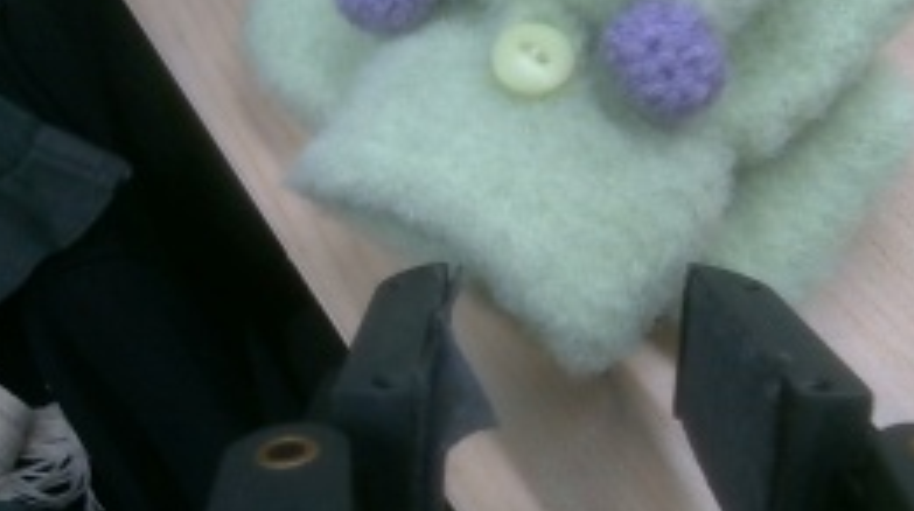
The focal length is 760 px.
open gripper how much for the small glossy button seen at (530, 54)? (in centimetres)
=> 1.1 cm
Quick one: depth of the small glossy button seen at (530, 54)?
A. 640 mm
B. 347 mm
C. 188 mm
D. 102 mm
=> D. 102 mm
